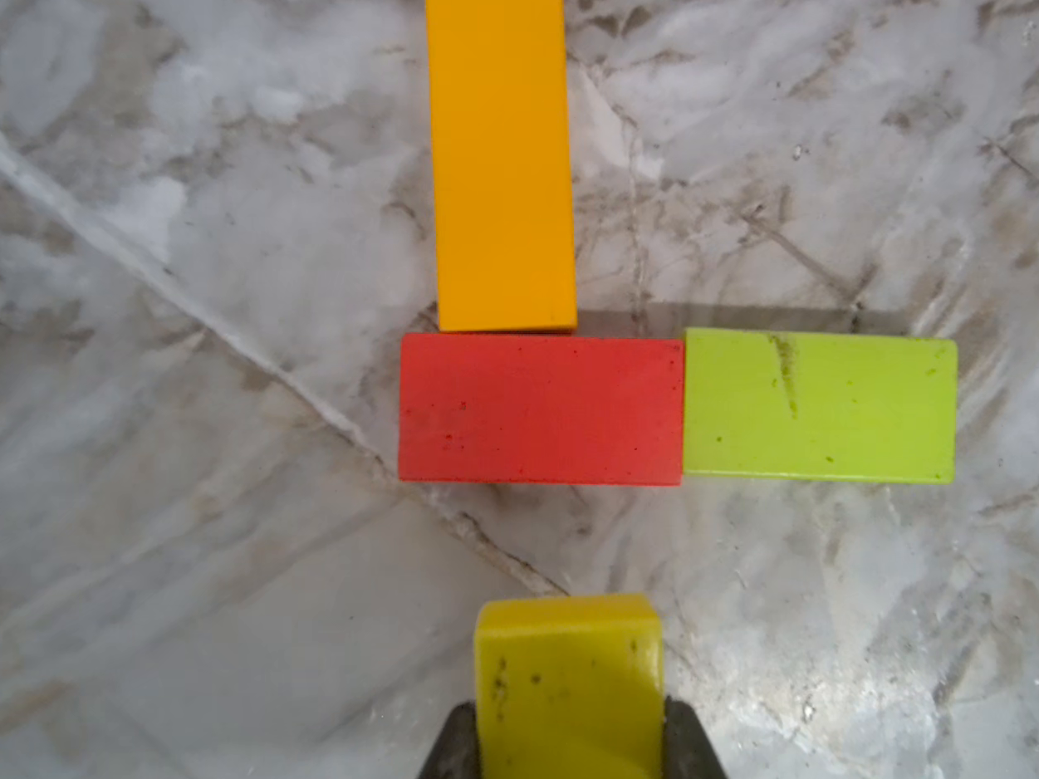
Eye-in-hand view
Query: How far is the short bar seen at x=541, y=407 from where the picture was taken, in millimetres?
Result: 121 millimetres
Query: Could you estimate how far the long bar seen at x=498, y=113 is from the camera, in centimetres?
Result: 12.1 centimetres
